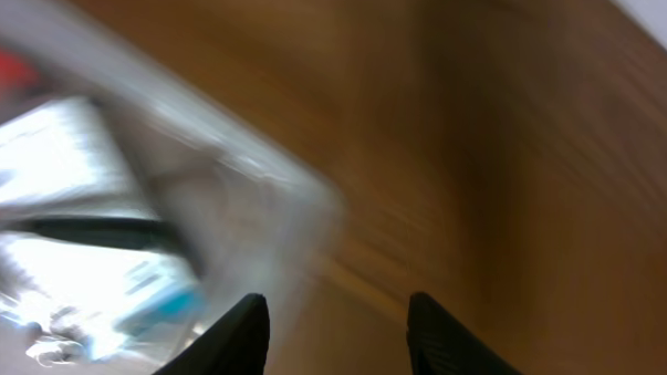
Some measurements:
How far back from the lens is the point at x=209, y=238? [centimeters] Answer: Roughly 26.1 cm.
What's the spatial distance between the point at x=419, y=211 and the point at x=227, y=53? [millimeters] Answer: 193 mm or so.
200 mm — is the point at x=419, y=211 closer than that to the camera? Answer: No.
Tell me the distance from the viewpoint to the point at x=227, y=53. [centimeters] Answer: That's 25.4 cm.
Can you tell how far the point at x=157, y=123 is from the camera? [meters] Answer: Approximately 0.247 m.
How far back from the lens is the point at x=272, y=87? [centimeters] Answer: I'd say 26.4 cm.
